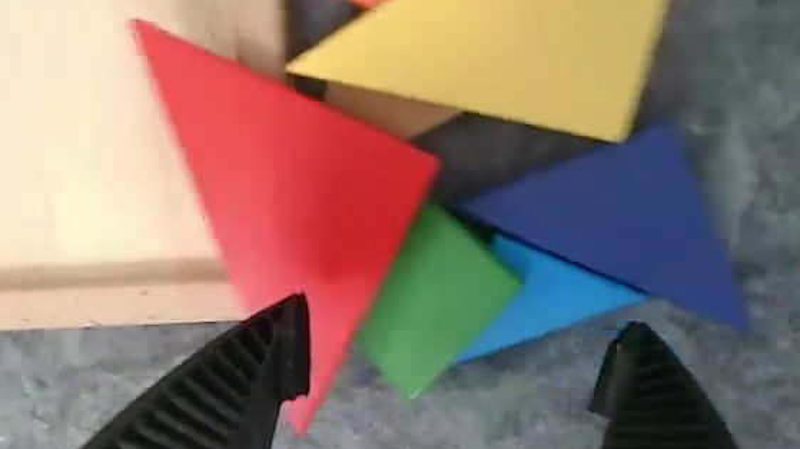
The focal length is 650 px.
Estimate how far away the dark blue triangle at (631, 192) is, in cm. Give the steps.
Actual span ~ 3.4 cm
Edges: (598, 273), (659, 127)
Apparent span = sqrt((659 - 598)**2 + (273 - 127)**2) = 158 px
Distance from the camera = focal length * actual span / apparent span = 650 * 3.4 / 158 = 14.0 cm
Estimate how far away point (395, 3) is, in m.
0.13
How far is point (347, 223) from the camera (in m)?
0.14
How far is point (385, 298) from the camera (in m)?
0.15
